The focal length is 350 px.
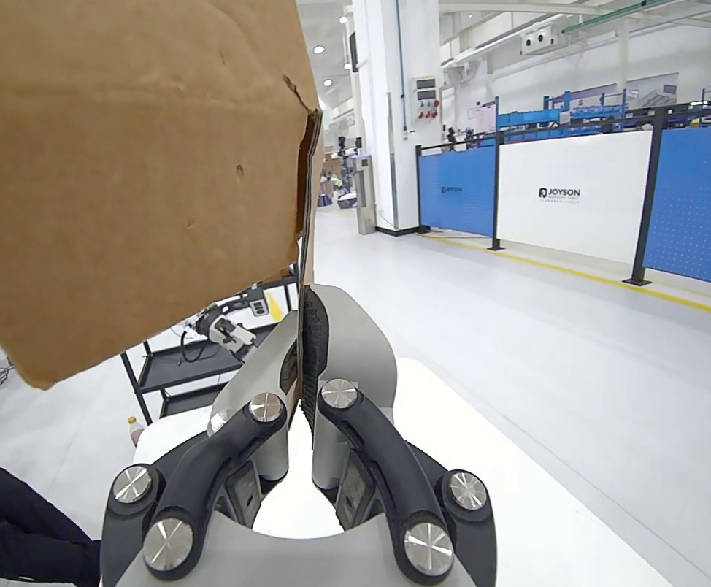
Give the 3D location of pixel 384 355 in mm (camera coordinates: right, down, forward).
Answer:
(6, 18, 100)

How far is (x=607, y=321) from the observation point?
2.15 metres

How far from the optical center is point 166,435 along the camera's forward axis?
60.8 cm

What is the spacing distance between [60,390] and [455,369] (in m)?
2.40

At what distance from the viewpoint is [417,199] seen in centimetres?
448.1

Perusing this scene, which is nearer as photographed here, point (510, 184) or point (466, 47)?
point (510, 184)

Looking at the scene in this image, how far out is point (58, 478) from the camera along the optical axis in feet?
4.41

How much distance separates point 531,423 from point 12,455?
2.45m

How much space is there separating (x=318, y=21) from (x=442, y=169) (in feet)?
9.77

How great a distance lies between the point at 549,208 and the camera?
3.02 m

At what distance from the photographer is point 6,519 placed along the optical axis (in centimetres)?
70.5

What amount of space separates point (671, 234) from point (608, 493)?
1947mm

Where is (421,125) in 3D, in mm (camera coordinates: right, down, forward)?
(714, -1935, 4168)

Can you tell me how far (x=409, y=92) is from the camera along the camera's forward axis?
13.159ft

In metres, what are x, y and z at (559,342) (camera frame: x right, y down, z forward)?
(1.095, 0.270, 1.998)

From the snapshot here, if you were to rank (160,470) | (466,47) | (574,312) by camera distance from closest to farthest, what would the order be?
(160,470) < (574,312) < (466,47)

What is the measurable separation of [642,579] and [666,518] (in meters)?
1.02

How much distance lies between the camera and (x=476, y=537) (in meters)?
0.06

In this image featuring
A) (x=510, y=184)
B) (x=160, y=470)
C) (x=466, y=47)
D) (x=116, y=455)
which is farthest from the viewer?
(x=466, y=47)

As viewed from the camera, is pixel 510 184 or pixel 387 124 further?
pixel 387 124

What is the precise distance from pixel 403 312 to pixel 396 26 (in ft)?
10.44

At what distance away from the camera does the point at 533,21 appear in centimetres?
442.6

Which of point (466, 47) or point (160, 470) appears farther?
point (466, 47)
